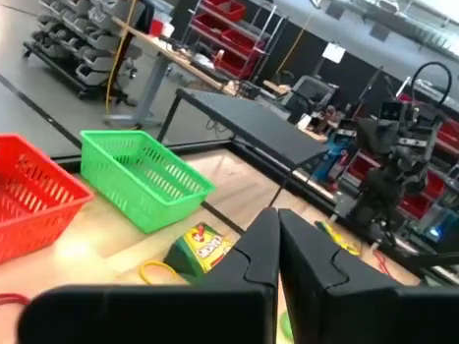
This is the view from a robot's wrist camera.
Is the red basket at (9, 200) within reach for the gripper fingertips if they can only go 10 centimeters in a straight line? Reply YES or NO. -> NO
Determine whether the green basket at (125, 177) lies to the left or right of the gripper fingers in image coordinates. -> left
Can you tell me whether moving the gripper 10 centimeters forward would bring its fingertips beyond the green basket at (125, 177)? Reply YES or NO. -> NO
